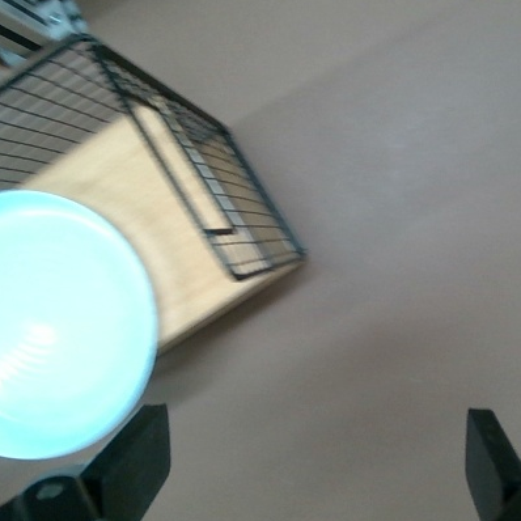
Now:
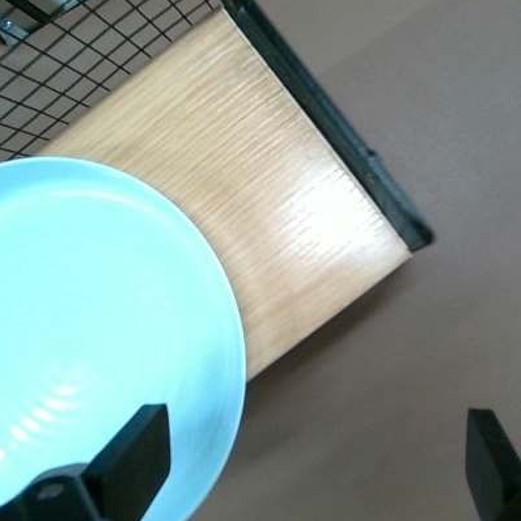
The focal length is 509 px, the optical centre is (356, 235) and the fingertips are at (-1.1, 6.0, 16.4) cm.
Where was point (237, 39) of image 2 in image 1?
[161, 124]
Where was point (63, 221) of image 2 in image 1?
[39, 232]
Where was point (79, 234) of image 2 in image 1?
[50, 241]
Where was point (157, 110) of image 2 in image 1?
[111, 161]
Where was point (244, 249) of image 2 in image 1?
[163, 259]
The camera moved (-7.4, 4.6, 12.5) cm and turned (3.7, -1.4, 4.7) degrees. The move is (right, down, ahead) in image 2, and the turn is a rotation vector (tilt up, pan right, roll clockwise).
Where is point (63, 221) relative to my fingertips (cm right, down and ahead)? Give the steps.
In image 1: (39, 232)
Lens distortion: small
Without the rotation = (39, 232) rotated by (-3.7, 1.4, -4.7) degrees = (57, 290)
Parallax in y = 290 − 221 = 69 px
Pixels from centre = 290 − 235 = 55 px
Depth = (focal length × move down − pixels from centre × move ahead) / parallax = (509 × 4.6 − 55 × 12.5) / 69 = (2341.4 − 687.5) / 69 = 1653.9 / 69 = 24.0 cm
Right of the camera ≈ -14.0 cm
Down from the camera ≈ -0.6 cm
Offset = (right, down, depth) − fingertips = (-14.0, -0.6, 24.0) − (-1.1, 6.0, 16.4) = (-12.9, -6.6, 7.6) cm
Between the fingers? no
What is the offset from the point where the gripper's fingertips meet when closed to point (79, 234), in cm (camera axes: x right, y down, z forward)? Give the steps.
In image 1: (50, 241)
Lens distortion: small
Without the rotation = (50, 241) rotated by (-3.7, 1.4, -4.7) degrees = (68, 298)
Parallax in y = 298 − 234 = 64 px
Pixels from centre = 298 − 235 = 63 px
Depth = (focal length × move down − pixels from centre × move ahead) / parallax = (509 × 4.6 − 63 × 12.5) / 64 = (2341.4 − 787.5) / 64 = 1553.9 / 64 = 24.3 cm
Right of the camera = (x − centre x) × depth / focal length = (79 − 356) × 24.3 / 509 = -13.2 cm
Down from the camera = (y − centre y) × depth / focal length = (234 − 235) × 24.3 / 509 = 0.0 cm
Offset = (right, down, depth) − fingertips = (-13.2, 0.0, 24.3) − (-1.1, 6.0, 16.4) = (-12.1, -6.0, 7.9) cm
Between the fingers? no
